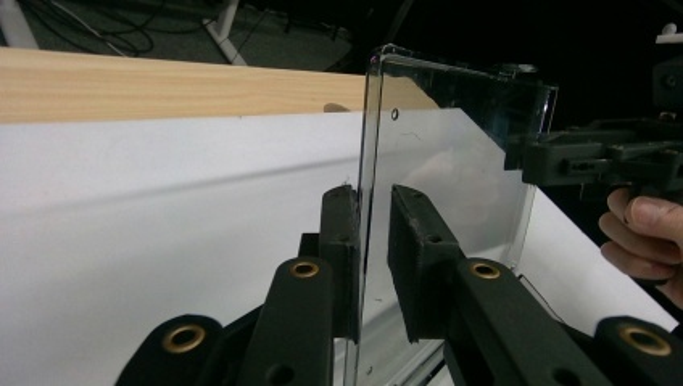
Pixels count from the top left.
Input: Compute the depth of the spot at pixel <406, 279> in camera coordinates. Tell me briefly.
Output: Roughly 0.087 meters from the viewpoint.
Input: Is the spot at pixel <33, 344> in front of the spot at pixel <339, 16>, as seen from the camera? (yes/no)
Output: yes
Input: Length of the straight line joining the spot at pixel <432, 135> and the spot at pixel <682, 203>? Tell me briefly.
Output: approx 0.173 meters
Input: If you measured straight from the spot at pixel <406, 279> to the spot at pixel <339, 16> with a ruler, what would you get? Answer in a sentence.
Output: The distance is about 2.585 meters.
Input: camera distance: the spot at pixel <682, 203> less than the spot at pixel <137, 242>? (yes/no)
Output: no
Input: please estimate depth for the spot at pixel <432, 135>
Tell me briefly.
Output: About 0.157 meters from the camera.
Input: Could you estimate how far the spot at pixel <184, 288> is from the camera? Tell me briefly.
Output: 0.172 meters.
